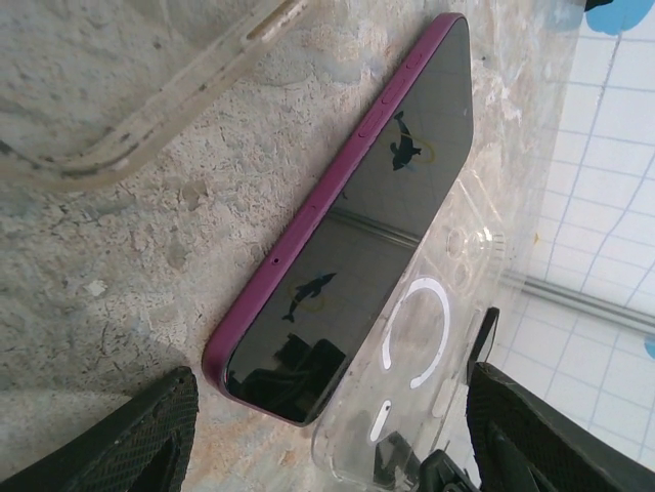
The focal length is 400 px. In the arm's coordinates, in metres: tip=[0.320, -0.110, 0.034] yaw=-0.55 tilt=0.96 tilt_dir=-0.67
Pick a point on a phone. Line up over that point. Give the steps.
Phone: at (280, 351)
Going straight down, the gripper lands at: (265, 348)
Gap right in the image ≈ 0.005 m
Gap up in the image ≈ -0.005 m
Image right, in the arm's axes = (cos(yaw), sin(yaw)) = (cos(-0.55), sin(-0.55)) = (0.853, -0.523)
Image up, in the arm's axes = (-sin(yaw), cos(yaw)) = (0.523, 0.853)
Move = gap right × image right + gap up × image up = 0.005 × (0.853, -0.523) + (-0.005) × (0.523, 0.853) = (0.002, -0.007) m
Goal = tip + move = (0.320, -0.110) + (0.002, -0.007) = (0.322, -0.117) m
Length of the move = √(0.002² + (-0.007)²) = 0.007 m
Lined up before the move (within 0.02 m)? 0.007 < 0.02, so yes
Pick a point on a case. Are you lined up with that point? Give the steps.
Case: at (381, 424)
Going straight down, the gripper lands at: (265, 348)
Gap right in the image ≈ 0.090 m
Gap up in the image ≈ -0.155 m
Image right, in the arm's axes = (cos(yaw), sin(yaw)) = (cos(-0.55), sin(-0.55)) = (0.853, -0.523)
Image up, in the arm's axes = (-sin(yaw), cos(yaw)) = (0.523, 0.853)
Move = gap right × image right + gap up × image up = 0.090 × (0.853, -0.523) + (-0.155) × (0.523, 0.853) = (-0.004, -0.179) m
Goal = tip + move = (0.320, -0.110) + (-0.004, -0.179) = (0.316, -0.289) m
Length of the move = √((-0.004)² + (-0.179)²) = 0.179 m
Lined up (within 0.02 m)? 0.179 ≥ 0.02, so no
